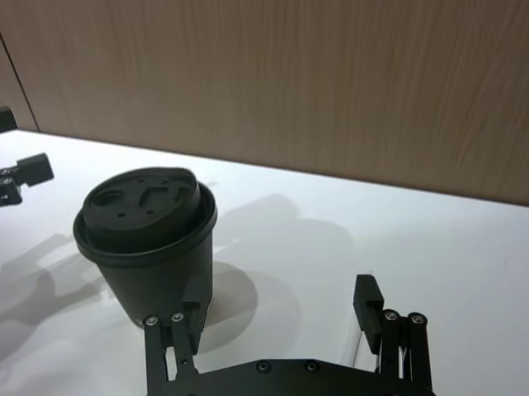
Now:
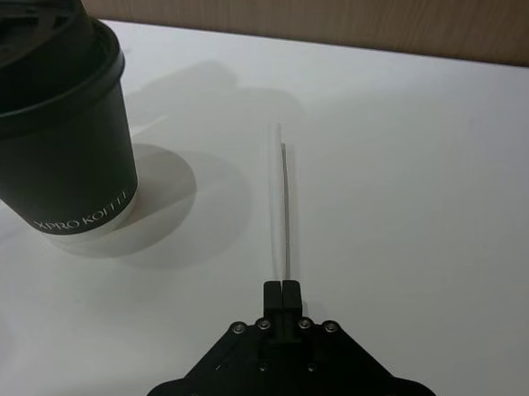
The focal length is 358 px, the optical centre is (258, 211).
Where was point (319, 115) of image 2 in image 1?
[366, 247]
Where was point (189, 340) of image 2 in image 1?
out of view
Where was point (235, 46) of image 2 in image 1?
[299, 183]
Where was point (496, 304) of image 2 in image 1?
out of view
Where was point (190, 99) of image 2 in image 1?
[259, 226]
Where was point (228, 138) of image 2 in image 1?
[287, 262]
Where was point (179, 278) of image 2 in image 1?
hidden
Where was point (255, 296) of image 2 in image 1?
out of view
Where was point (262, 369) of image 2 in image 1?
on the gripper
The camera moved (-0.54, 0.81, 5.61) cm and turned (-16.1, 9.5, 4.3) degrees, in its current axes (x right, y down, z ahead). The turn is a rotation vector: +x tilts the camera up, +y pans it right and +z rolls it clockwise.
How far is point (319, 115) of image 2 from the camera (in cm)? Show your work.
In image 1: (366, 247)
Lens distortion: small
With the camera's turn undone = (366, 247) rotated by (16.1, -9.5, -4.3) degrees = (303, 140)
Shift in y = 140 - 115 = 25 px
Pixels from centre = 140 - 211 = -71 px
Depth = (focal length * move down - pixels from centre * move ahead) / shift = (358 * 0.81 - (-71) * 5.61) / 25 = (289.98 - (-398.31)) / 25 = 688.29 / 25 = 27.5 cm
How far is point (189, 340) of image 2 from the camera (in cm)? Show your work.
In image 1: out of view, so can't triangulate
Depth by eye ≈ 16.9 cm
